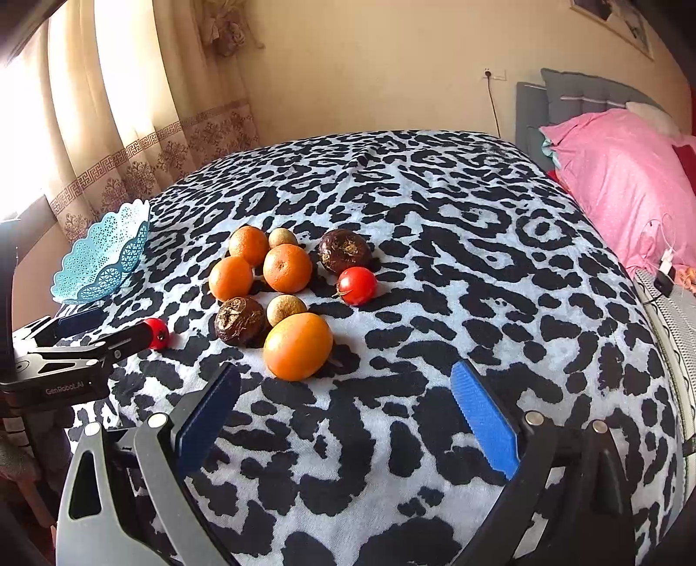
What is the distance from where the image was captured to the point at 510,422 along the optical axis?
0.208ft

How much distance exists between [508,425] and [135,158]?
1.111 m

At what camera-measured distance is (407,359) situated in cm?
16.0

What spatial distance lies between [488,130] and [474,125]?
98 mm

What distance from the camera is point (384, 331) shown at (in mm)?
177

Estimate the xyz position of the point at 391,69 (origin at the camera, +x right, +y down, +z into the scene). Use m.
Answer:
(0.267, -1.265, 1.164)

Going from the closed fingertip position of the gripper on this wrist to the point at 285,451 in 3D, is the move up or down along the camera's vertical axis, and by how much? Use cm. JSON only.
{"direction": "down", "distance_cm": 5.4}

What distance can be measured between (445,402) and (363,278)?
0.098 meters

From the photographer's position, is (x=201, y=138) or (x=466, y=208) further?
(x=201, y=138)

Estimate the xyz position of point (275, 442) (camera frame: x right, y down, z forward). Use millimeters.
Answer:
(-41, 89, 131)

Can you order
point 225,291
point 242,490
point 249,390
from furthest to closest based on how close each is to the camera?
1. point 225,291
2. point 249,390
3. point 242,490

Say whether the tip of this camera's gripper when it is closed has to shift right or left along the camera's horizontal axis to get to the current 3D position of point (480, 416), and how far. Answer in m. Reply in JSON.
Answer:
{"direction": "right", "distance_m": 0.048}

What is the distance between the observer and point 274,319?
0.179 metres

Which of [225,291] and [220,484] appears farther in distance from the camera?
[225,291]

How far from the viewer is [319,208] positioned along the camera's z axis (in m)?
0.301

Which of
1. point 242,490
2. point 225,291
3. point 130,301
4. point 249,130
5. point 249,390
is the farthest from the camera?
point 249,130

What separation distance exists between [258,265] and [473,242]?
0.200 metres

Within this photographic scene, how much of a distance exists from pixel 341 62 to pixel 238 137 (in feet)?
2.583

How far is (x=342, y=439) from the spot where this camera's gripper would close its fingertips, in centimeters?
4.7

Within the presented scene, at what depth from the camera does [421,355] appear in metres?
0.160

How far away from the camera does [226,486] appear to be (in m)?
0.109

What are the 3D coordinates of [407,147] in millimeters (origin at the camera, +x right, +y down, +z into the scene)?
(108, -244, 414)

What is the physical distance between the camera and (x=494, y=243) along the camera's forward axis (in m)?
0.217

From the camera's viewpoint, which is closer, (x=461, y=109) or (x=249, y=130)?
(x=461, y=109)

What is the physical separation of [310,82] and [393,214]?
1564mm

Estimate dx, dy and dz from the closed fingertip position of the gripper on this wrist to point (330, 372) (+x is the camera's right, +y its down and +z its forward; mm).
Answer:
(-11, 17, 34)

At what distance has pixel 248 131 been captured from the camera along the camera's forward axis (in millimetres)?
1467
